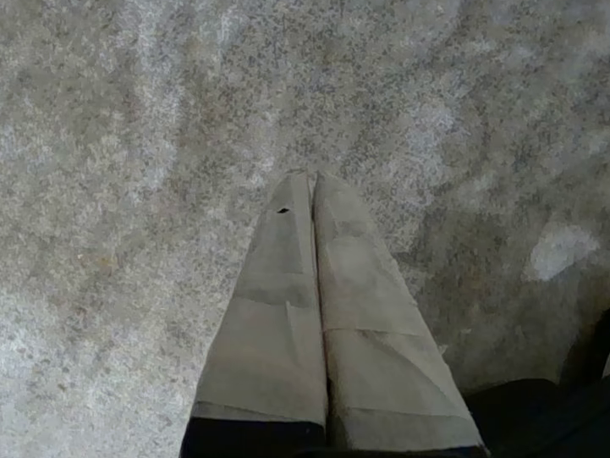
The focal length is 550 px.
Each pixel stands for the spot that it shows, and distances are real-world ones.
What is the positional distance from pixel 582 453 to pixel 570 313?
0.232 meters

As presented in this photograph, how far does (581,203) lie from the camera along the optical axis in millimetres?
512

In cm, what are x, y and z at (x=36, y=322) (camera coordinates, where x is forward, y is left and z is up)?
(51.1, 26.0, -9.0)

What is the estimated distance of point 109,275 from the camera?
503 millimetres

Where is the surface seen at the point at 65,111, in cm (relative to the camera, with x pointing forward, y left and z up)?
(46.2, 21.1, 10.3)

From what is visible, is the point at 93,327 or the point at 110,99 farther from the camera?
the point at 93,327

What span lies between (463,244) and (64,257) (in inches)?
14.53

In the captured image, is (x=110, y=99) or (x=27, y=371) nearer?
(x=110, y=99)

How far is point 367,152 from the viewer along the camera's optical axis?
48.8 cm

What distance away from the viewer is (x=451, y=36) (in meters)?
0.466

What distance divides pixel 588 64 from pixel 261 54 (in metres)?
0.275

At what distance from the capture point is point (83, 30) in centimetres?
44.6

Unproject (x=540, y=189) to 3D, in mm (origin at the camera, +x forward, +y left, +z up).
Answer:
(506, -207, 36)

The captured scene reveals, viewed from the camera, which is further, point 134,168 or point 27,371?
point 27,371

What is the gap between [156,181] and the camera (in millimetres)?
483

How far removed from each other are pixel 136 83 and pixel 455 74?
27.3 cm

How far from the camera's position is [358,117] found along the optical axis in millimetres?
480

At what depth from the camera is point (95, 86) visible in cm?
45.8

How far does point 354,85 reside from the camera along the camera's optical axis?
47.2cm

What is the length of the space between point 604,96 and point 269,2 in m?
0.296

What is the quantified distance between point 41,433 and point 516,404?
457 millimetres
